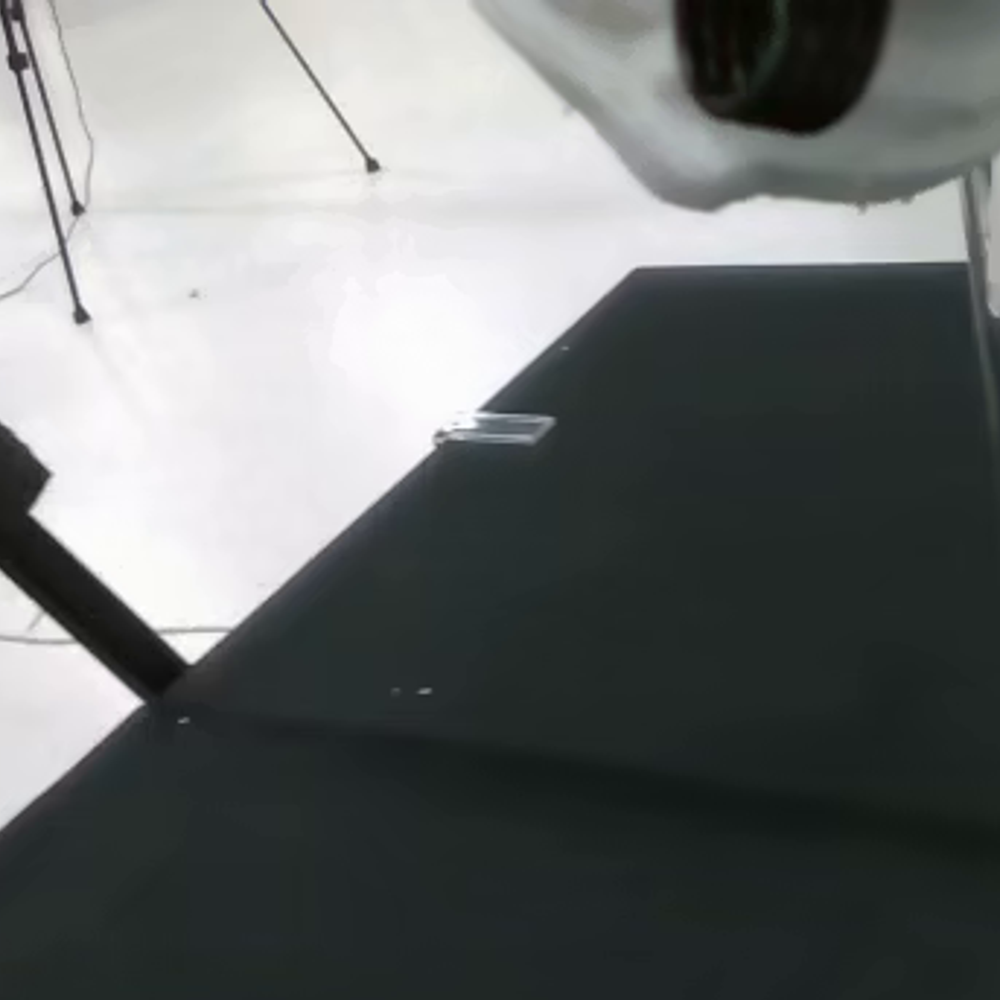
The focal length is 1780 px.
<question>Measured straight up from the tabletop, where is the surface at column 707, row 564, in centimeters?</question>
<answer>It's 0.0 cm up.</answer>
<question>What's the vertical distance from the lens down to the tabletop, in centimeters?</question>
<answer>It's 29.3 cm up.</answer>
